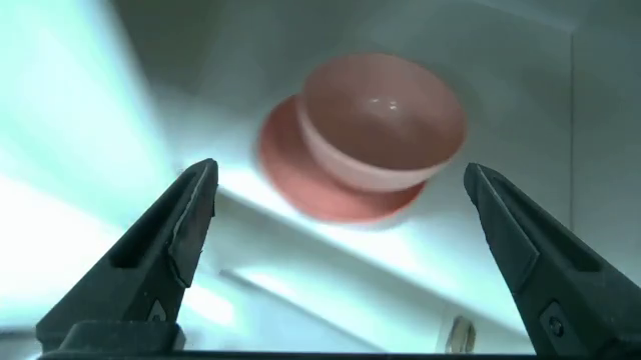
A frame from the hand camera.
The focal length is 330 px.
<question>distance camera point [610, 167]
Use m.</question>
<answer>Depth: 0.299 m.</answer>
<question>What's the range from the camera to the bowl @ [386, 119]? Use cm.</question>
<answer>Roughly 33.7 cm.</answer>
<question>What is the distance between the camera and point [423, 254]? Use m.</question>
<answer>Approximately 0.285 m.</answer>
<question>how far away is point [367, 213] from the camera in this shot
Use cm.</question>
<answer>Close to 29.3 cm.</answer>
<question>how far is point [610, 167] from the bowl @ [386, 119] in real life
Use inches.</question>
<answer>I get 8.2 in.</answer>
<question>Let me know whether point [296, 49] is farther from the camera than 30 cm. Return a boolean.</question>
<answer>true</answer>
